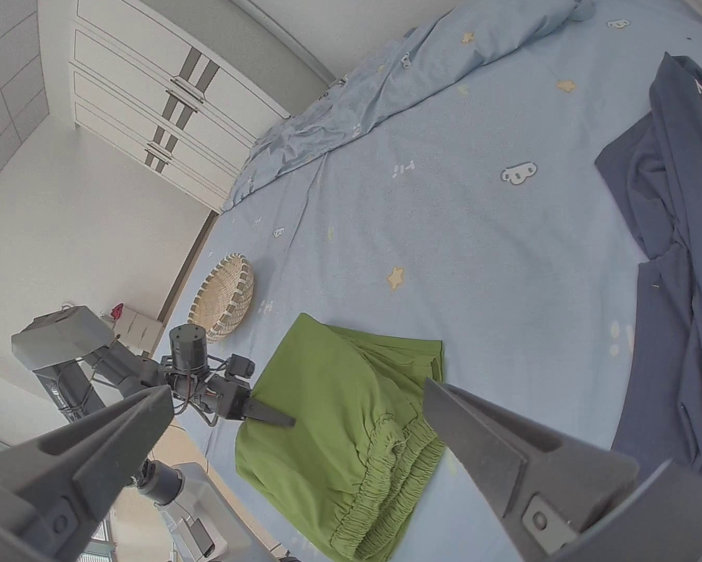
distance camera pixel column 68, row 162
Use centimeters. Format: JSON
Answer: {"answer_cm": 198.6}
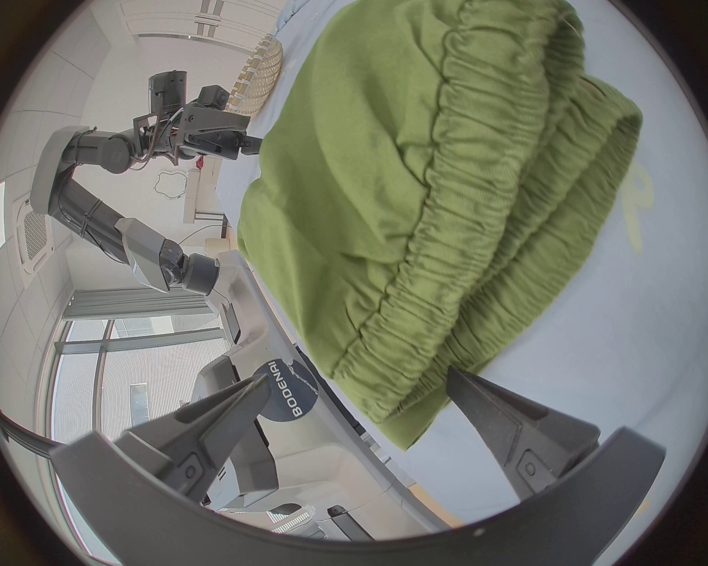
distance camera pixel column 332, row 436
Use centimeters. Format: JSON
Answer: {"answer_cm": 15.8}
